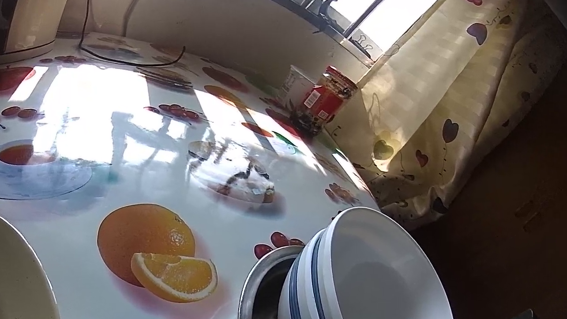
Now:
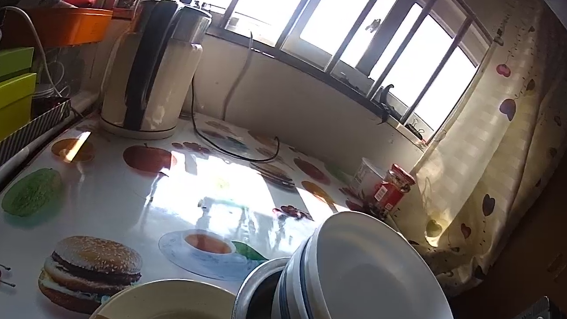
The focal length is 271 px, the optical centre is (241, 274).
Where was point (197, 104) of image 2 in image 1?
[94, 23]
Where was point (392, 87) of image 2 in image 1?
[334, 0]
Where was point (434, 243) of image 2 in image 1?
[384, 167]
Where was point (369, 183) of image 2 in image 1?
[299, 90]
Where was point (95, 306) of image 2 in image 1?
out of view
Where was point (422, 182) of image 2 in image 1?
[369, 98]
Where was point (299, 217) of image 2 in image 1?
[183, 116]
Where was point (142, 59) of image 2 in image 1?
out of view
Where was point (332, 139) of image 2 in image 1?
[256, 49]
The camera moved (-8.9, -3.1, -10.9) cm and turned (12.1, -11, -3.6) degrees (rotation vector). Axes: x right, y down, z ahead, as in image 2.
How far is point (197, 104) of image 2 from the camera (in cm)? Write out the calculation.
Same point in image 1: (94, 23)
Lens distortion: too large to triangulate
Depth by eye: about 56.1 cm
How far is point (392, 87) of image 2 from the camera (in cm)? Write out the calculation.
Same point in image 1: (334, 0)
Lens distortion: too large to triangulate
Depth by eye: about 56.9 cm
